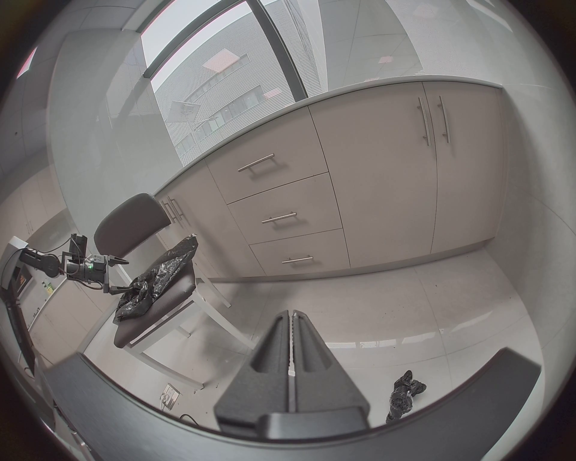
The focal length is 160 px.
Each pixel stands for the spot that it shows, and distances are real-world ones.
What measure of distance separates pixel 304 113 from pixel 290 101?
519 millimetres

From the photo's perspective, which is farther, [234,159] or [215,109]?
[215,109]

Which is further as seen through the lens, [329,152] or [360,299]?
[360,299]

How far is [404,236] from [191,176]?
953 mm

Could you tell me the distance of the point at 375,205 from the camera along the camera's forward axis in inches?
19.85

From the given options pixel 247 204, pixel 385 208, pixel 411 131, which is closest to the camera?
pixel 411 131

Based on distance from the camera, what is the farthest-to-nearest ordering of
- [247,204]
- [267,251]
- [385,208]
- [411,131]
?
[267,251] > [247,204] > [385,208] > [411,131]

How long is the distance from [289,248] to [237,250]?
295 mm

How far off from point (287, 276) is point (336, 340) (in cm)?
44.8

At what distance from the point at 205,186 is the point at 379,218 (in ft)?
2.409

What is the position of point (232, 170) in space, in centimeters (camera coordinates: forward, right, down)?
(56.5, -21.5, -23.4)

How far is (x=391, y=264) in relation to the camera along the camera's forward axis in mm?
673

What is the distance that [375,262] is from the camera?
632 millimetres

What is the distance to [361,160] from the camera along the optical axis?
1.447 feet

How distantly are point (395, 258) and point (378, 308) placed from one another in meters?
0.229

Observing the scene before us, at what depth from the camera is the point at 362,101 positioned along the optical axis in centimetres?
34.5

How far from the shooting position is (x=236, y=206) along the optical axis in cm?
65.2

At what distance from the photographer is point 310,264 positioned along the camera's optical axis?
727 mm

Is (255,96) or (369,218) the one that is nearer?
(369,218)

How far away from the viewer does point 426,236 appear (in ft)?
1.650

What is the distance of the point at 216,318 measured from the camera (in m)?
0.467

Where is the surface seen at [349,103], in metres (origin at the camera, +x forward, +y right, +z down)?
(0.358, 0.181, -0.373)

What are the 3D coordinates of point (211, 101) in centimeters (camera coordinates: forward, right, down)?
(83.5, -53.9, -91.7)
